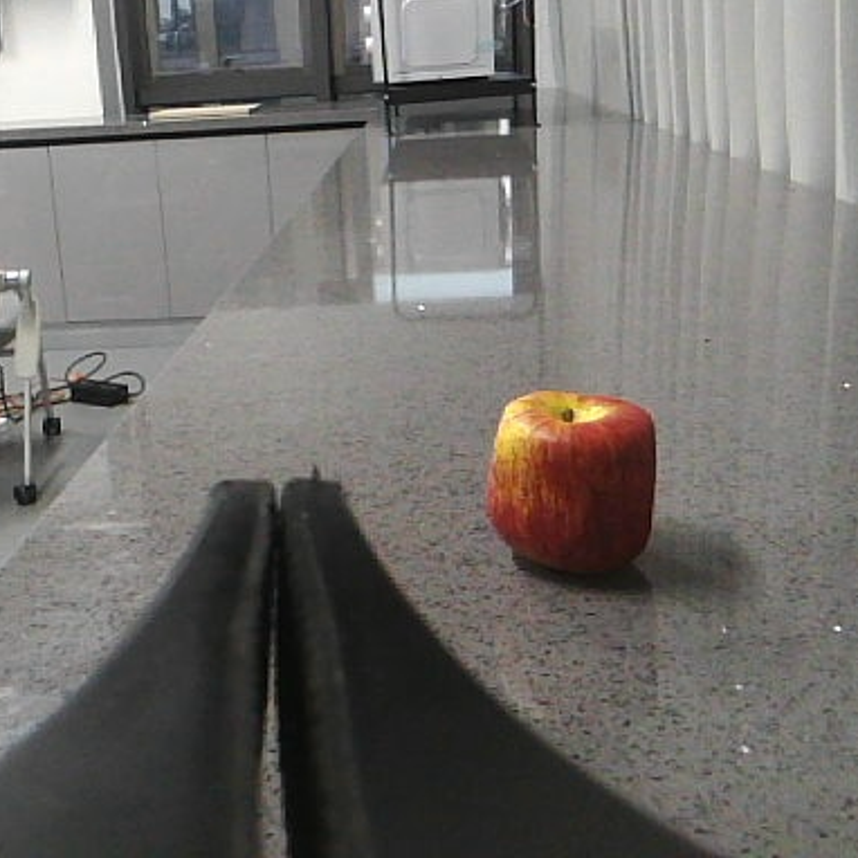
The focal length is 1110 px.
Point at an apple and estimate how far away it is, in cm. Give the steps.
Pixel: (573, 484)
Opposite edges: (563, 571), (579, 395)
Size in pixels = sqrt((579 - 563)**2 + (571 - 395)**2) = 177 px
Physical size ~ 7.1 cm
Distance = focal length * physical size / size in pixels = 1110 * 7.1 / 177 = 44.5 cm
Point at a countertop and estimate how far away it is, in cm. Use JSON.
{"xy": [820, 681], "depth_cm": 35.5}
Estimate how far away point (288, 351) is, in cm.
81.5
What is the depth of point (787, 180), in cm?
147.9
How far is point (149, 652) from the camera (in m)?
0.09
